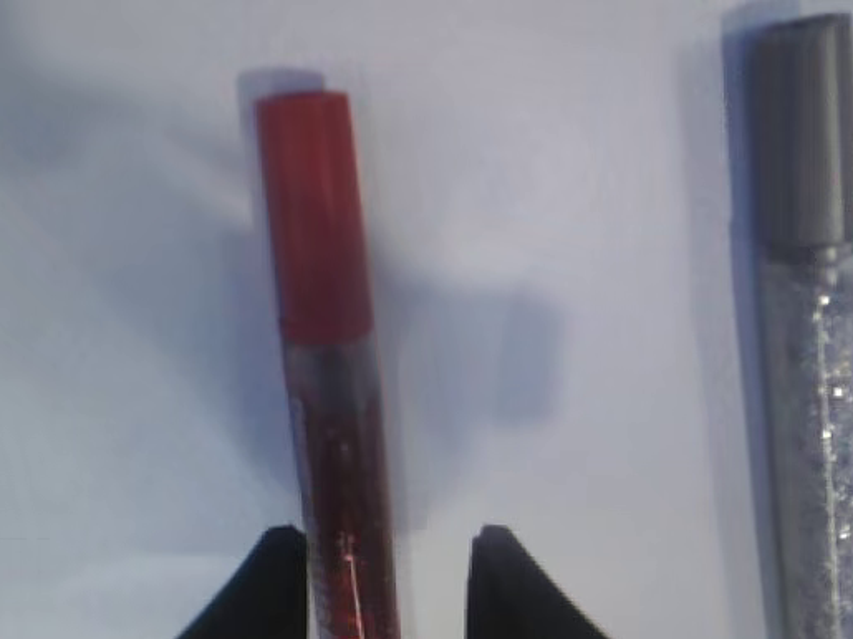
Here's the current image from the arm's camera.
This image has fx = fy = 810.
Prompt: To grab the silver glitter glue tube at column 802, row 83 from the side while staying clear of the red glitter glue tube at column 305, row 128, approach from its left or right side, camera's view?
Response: Right

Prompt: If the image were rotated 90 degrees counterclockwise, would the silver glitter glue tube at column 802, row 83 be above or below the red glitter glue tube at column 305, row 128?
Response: Above

